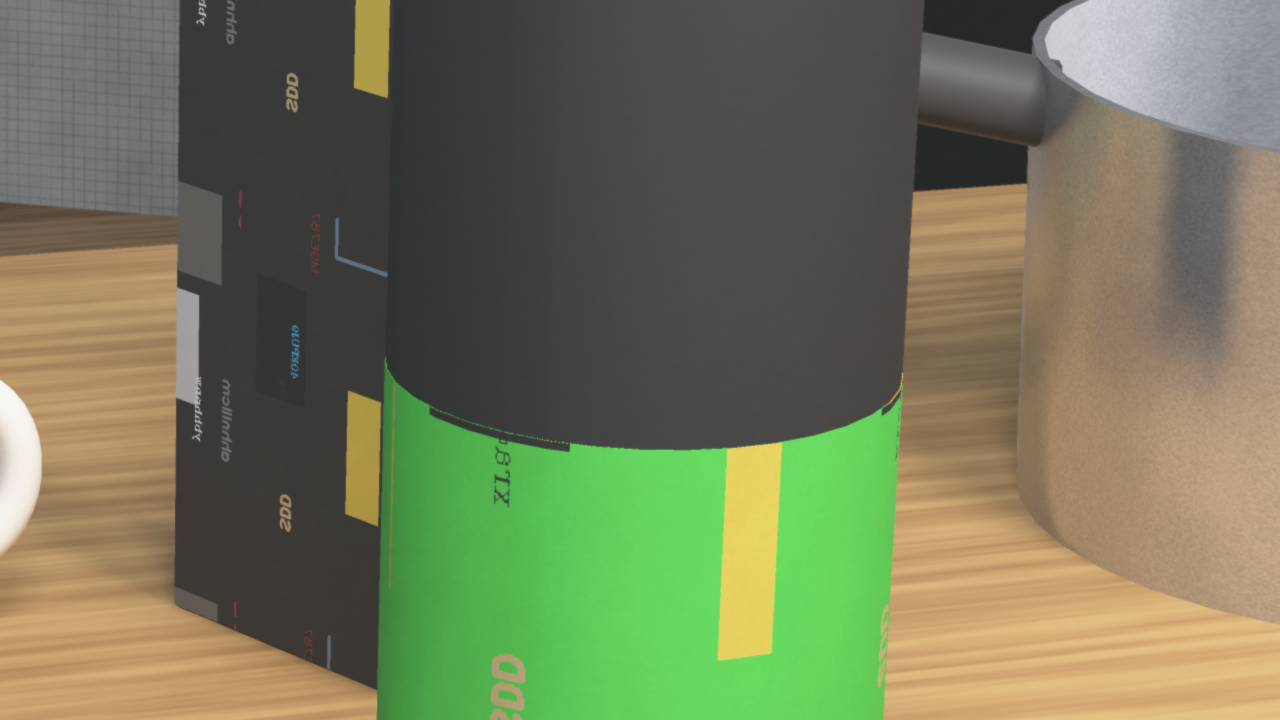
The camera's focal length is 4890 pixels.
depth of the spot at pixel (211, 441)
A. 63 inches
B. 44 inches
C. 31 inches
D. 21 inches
B
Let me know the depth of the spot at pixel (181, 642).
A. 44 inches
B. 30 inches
A
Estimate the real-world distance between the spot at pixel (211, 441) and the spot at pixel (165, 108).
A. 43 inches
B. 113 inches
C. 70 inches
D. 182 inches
B
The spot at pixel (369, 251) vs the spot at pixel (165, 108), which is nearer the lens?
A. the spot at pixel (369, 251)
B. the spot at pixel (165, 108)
A
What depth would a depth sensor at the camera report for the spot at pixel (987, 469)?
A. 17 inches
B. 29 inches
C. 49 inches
C
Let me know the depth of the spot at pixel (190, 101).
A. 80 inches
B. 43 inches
B
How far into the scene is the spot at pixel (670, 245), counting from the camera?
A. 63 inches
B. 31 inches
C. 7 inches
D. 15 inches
B
